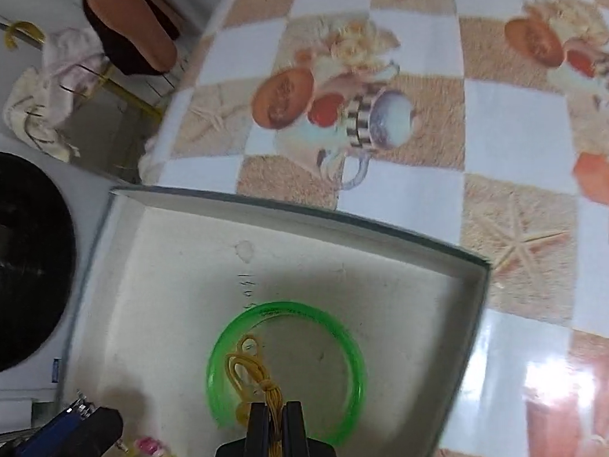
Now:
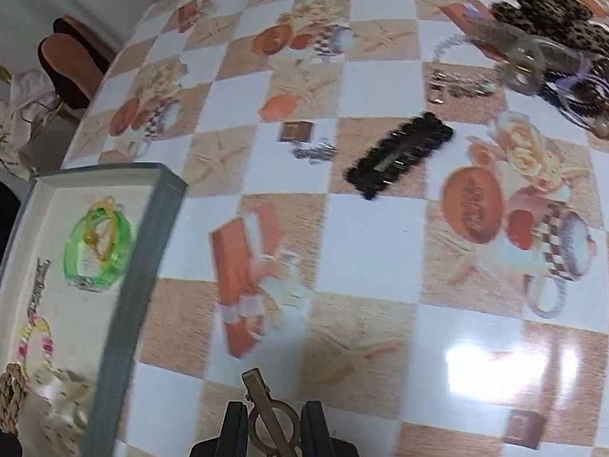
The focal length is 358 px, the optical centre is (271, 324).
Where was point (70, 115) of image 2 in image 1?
[113, 84]
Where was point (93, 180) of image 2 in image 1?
[254, 217]
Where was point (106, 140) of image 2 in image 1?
[252, 133]
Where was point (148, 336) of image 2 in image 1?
out of view
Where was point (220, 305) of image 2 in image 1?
out of view
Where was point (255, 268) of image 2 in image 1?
[582, 453]
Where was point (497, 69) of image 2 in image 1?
out of view
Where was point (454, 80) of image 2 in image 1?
out of view
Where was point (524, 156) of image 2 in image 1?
out of view
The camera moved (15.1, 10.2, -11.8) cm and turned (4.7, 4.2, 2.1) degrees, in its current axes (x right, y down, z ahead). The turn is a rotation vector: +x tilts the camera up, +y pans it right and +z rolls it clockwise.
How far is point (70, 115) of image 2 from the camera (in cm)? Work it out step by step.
Same point in image 1: (113, 84)
Lens distortion: too large to triangulate
Depth by eye: about 104.8 cm
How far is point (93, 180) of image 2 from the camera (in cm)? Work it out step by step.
Same point in image 1: (254, 217)
Lens distortion: too large to triangulate
Depth by eye: about 29.8 cm
